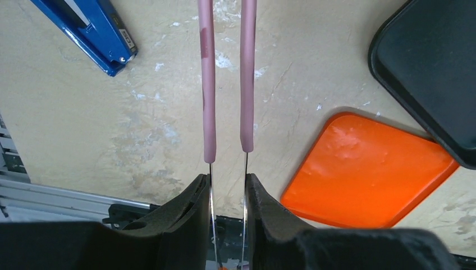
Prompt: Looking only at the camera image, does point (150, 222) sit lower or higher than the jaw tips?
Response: In the camera image, point (150, 222) appears lower than the jaw tips.

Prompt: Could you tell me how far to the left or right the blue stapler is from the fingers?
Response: My estimate is 0.140 m to the left.

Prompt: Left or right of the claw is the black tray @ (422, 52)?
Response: Going by the photo, right.

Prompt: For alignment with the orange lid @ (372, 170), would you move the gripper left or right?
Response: Right!

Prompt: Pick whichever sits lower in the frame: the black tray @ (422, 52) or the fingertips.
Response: The fingertips are lower in the frame.

